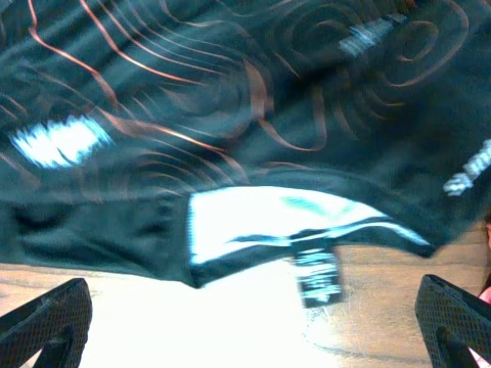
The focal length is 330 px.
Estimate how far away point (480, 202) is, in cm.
22.5
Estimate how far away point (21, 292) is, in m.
0.263
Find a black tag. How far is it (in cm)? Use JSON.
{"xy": [316, 260], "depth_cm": 24.3}
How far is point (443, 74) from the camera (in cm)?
22.5
